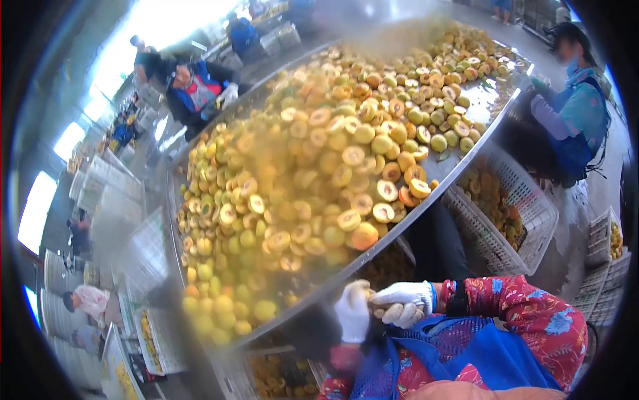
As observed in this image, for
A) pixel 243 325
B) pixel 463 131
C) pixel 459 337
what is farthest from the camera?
pixel 463 131

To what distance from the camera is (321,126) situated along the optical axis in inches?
23.37

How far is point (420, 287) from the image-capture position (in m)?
0.337

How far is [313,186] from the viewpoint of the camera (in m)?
0.618

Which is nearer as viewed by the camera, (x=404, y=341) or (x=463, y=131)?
(x=404, y=341)

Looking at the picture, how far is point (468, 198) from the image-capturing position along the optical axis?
2.069 ft

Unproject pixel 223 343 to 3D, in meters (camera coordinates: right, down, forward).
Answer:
(-0.332, 0.462, 0.483)

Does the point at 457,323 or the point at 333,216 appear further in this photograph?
the point at 333,216

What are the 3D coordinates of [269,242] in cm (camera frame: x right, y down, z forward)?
(-15.7, 11.6, 55.1)

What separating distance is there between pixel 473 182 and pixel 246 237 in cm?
96.2

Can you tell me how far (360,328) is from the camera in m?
0.346

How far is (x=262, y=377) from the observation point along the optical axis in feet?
2.302

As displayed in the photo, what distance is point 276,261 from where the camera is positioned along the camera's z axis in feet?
1.852

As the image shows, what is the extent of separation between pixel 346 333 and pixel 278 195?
43.3 centimetres

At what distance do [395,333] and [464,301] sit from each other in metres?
0.147

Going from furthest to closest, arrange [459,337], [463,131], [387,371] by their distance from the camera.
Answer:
[463,131]
[387,371]
[459,337]

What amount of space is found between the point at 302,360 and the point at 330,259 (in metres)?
0.675

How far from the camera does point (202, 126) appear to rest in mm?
1071

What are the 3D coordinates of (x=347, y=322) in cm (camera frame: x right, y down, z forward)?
(4.4, 24.2, 35.7)

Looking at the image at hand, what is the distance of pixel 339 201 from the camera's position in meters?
0.617

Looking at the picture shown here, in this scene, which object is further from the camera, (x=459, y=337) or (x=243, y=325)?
(x=243, y=325)

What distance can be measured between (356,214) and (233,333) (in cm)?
52.0

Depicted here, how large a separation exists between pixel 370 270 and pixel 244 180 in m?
0.531
